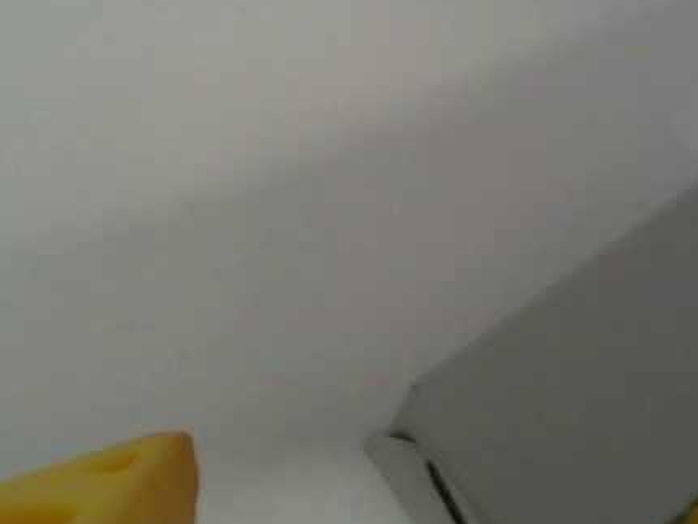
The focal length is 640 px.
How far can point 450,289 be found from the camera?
204 millimetres

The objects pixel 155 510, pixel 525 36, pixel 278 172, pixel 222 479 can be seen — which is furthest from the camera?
pixel 525 36

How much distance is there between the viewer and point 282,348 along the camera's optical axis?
0.640 ft

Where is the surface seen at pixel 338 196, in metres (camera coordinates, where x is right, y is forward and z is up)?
(-0.003, 0.208, 0.021)

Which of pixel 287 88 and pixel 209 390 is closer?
pixel 209 390

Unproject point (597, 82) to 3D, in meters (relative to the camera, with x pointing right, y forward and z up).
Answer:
(0.091, 0.228, 0.065)

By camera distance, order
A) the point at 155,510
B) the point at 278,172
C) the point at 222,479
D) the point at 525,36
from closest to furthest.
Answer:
the point at 155,510
the point at 222,479
the point at 278,172
the point at 525,36

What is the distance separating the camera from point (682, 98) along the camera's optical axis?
0.230m

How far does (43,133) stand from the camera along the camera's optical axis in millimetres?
203

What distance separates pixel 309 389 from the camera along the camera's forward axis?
0.633ft

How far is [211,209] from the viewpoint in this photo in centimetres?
20.2

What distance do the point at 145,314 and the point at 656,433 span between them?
6.16 inches

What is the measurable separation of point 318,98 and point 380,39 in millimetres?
32

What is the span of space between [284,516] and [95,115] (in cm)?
13.7

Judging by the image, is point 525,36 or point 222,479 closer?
point 222,479

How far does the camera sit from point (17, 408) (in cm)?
18.4

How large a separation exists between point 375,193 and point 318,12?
0.070 metres

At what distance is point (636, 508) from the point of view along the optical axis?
0.064m

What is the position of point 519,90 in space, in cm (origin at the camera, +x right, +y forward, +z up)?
(6.1, 22.3, 6.1)

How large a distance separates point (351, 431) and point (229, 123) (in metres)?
0.105

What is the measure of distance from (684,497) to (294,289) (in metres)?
0.145

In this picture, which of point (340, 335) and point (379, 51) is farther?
point (379, 51)

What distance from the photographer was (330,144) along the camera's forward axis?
211 mm
